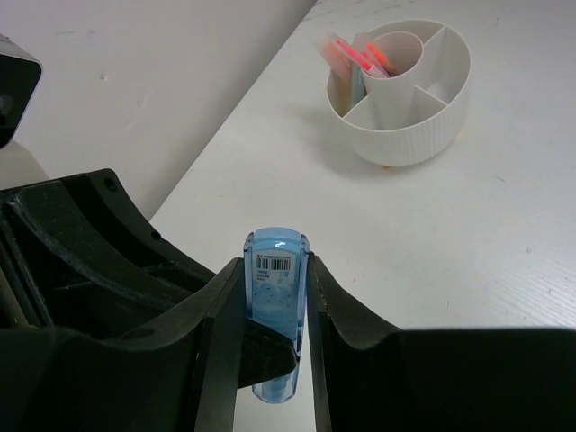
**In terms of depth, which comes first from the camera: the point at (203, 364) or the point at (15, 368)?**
The point at (15, 368).

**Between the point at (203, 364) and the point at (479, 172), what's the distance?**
40.3 centimetres.

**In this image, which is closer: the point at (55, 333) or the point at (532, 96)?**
The point at (55, 333).

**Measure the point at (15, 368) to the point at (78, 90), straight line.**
49.1 centimetres.

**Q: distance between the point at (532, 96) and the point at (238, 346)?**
45.0 centimetres.

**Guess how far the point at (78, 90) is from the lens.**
43.0 centimetres.

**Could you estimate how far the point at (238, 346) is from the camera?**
11.3 centimetres.

